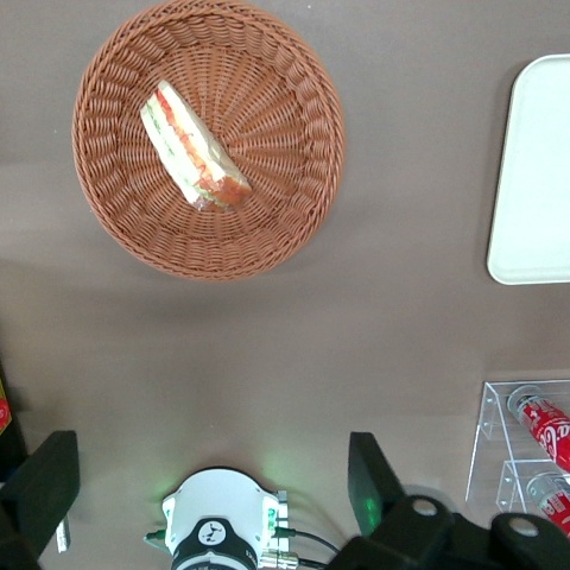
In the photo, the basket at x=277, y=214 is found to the right of the gripper.
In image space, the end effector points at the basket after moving up.
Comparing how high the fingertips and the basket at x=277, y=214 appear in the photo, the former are lower.
